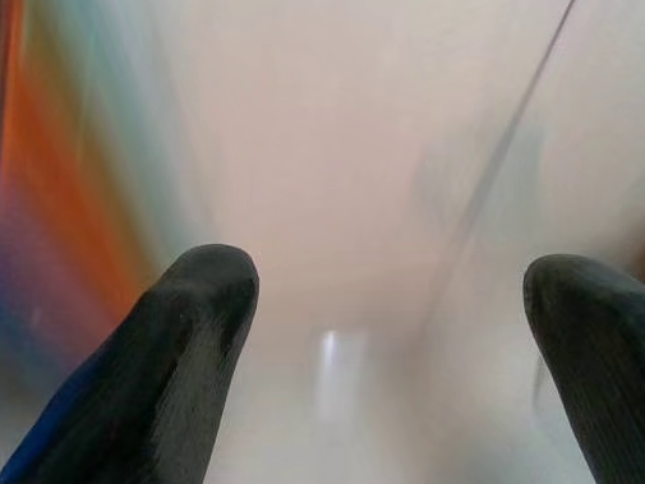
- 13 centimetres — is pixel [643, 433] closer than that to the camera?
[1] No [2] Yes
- [2] Yes
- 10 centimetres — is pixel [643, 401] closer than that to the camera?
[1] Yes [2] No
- [1] Yes
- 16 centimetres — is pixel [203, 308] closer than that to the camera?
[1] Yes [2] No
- [1] Yes
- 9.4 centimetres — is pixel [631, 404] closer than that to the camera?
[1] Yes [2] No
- [1] Yes
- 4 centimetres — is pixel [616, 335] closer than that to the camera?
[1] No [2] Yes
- [1] No
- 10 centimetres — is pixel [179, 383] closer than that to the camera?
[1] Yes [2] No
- [1] Yes
